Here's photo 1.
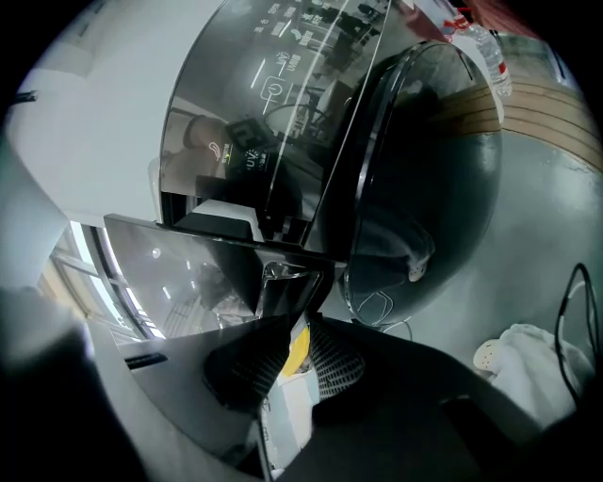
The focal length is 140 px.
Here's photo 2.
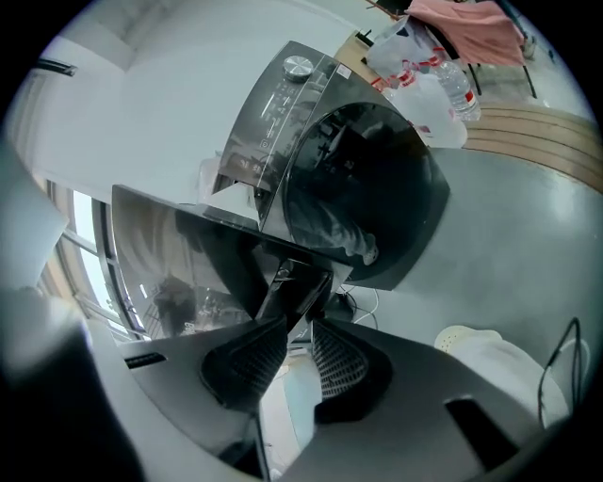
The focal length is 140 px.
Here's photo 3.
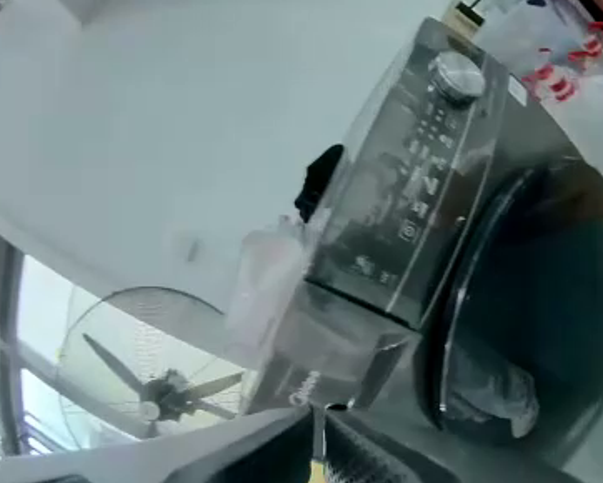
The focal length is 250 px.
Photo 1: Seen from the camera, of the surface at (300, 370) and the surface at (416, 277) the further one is the surface at (300, 370).
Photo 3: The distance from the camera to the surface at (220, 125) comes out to 999 mm.
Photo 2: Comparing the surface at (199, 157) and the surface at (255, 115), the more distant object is the surface at (199, 157).
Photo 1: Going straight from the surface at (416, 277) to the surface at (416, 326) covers 379 mm.
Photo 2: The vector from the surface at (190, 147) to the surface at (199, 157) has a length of 108 mm.
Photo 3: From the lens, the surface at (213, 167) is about 998 mm away.
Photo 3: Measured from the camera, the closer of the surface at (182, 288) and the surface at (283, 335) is the surface at (283, 335).
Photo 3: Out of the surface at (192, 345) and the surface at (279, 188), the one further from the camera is the surface at (279, 188).
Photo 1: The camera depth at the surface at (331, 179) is 116 mm.
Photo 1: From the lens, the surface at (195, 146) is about 90 mm away.
